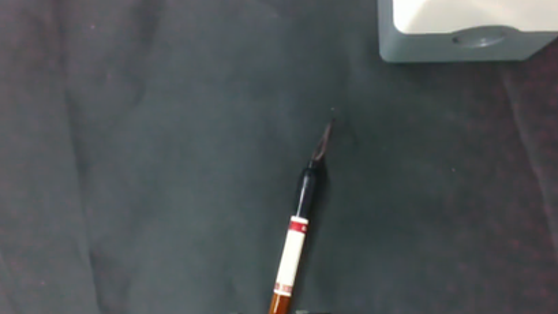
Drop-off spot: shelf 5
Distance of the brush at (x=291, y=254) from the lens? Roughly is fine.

29 centimetres

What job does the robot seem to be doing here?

It may be about to pick up the brush, but the photo alone doesn't make that certain.

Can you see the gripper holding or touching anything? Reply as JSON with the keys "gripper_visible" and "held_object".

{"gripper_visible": false, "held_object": null}

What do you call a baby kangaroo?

A joey

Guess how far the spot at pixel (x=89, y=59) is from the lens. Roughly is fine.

31 centimetres

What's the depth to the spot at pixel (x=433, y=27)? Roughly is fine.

25 centimetres

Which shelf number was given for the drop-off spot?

Shelf 5

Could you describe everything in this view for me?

A slim brush with a dark pointed tip, a black collar, a white section with red bands and a brown handle lies on a dark, slightly creased surface. The brush runs out of view at the bottom edge. Part of a grey and off-white box-like object shows in the top right corner.

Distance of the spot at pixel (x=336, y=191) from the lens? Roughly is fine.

30 centimetres

